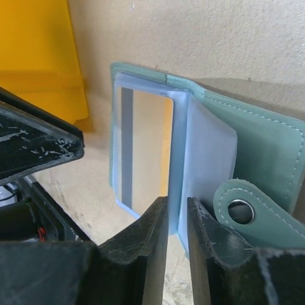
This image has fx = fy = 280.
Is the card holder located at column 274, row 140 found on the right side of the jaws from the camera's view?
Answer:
yes
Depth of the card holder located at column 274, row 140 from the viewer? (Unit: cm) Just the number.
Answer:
11.6
